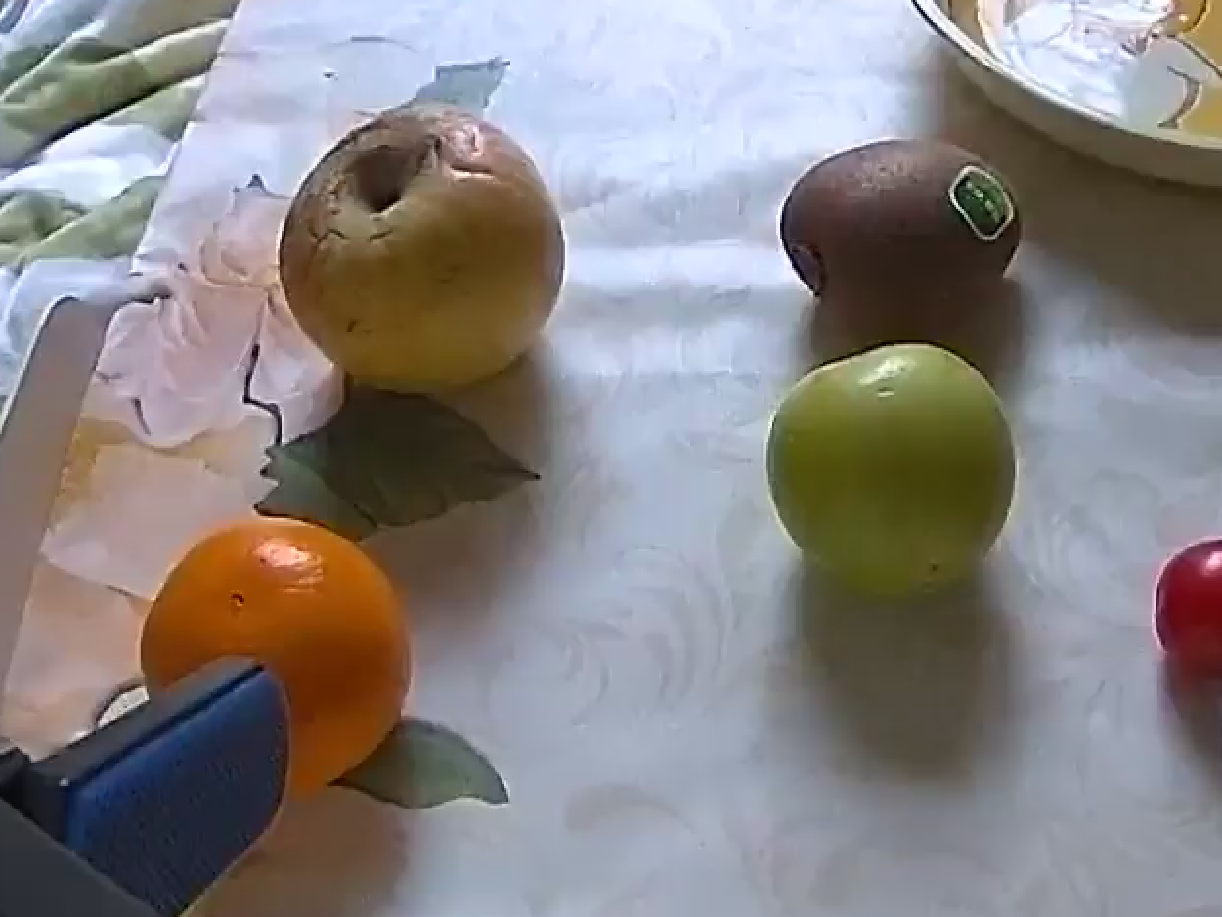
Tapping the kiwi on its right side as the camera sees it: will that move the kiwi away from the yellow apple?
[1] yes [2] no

2

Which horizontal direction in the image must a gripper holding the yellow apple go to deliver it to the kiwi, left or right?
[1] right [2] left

1

